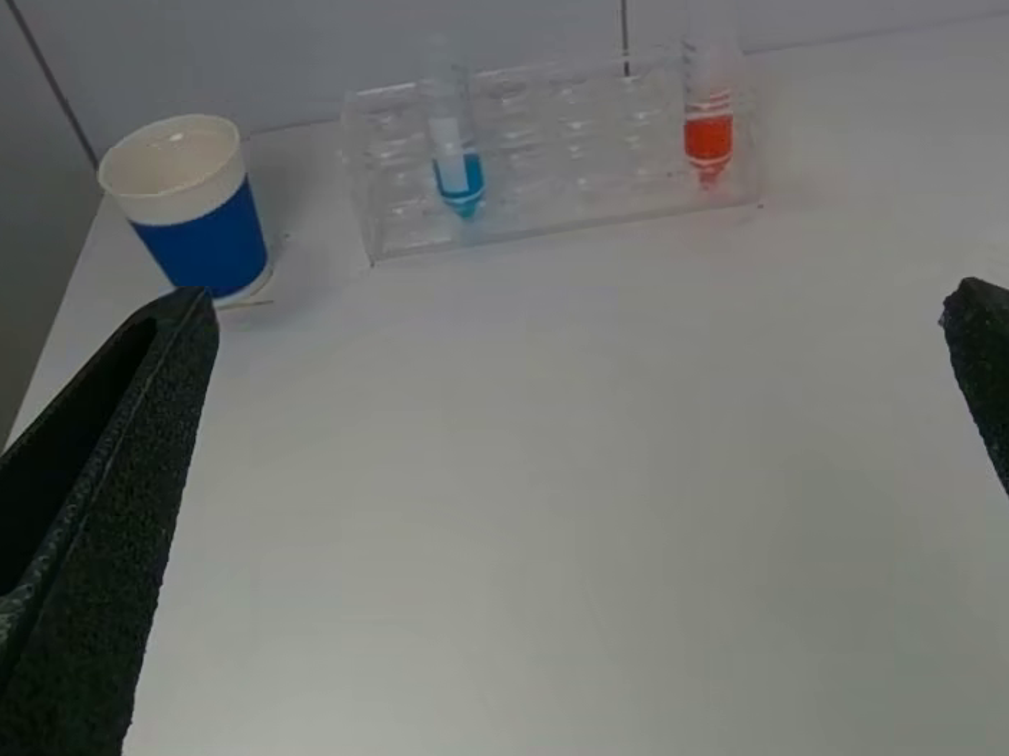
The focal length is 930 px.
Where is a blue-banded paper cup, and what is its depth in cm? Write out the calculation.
Location: (171, 168)
Edge pixels: (133, 225), (251, 197)
Span in the image = sqrt((251 - 133)^2 + (225 - 197)^2) = 121 px
Real span: about 6.4 cm
Distance = focal length * real span / span in the image = 930 * 6.4 / 121 = 49.2 cm
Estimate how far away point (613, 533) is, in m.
0.402
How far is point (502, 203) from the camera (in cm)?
56.6
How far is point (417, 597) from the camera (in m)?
0.395
